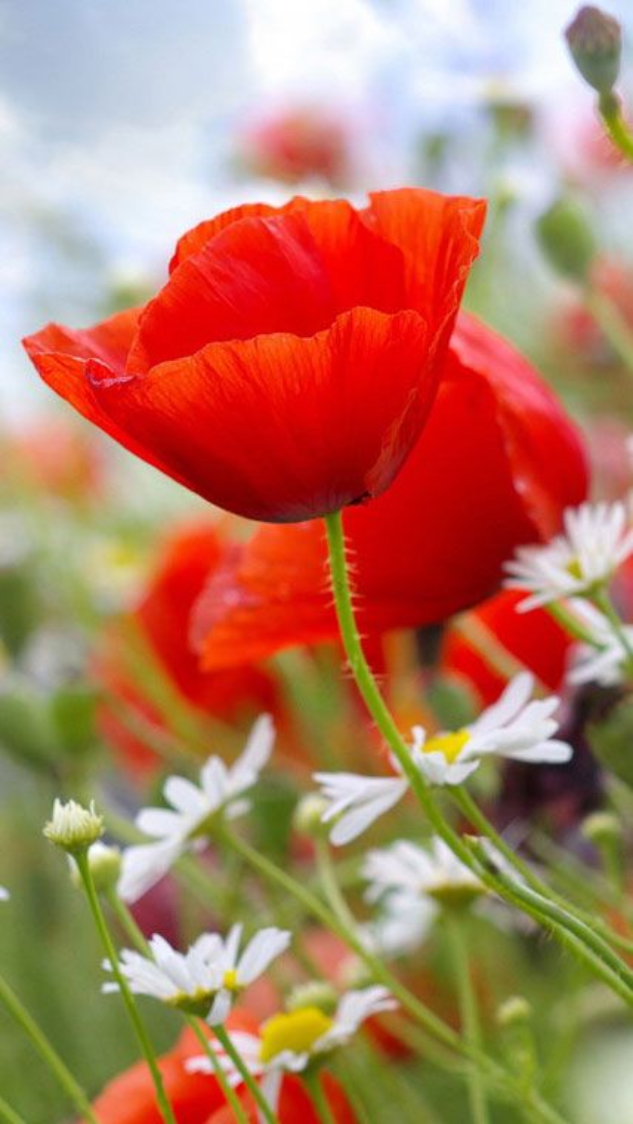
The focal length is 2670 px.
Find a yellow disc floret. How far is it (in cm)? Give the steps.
Pixel: (293, 1031)
Edges: (261, 1049), (327, 1016)
Apparent span = √((327 - 261)² + (1049 - 1016)²) = 74 px
Physical span ≈ 1.0 cm
Depth = focal length · physical span / apparent span = 2670 · 1.0 / 74 = 36.1 cm
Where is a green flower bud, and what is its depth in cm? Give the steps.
Pixel: (567, 238)
Edges: (556, 200), (579, 281)
Apparent span = √((579 - 556)² + (281 - 200)²) = 84 px
Physical span ≈ 1.6 cm
Depth = focal length · physical span / apparent span = 2670 · 1.6 / 84 = 50.9 cm
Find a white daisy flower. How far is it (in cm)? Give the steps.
Pixel: (448, 757)
Edges: (324, 814), (558, 704)
Apparent span = √((558 - 324)² + (814 - 704)²) = 259 px
Physical span ≈ 3.3 cm
Depth = focal length · physical span / apparent span = 2670 · 3.3 / 259 = 34.0 cm
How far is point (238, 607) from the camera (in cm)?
41.7
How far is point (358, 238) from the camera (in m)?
0.357
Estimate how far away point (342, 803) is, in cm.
34.2
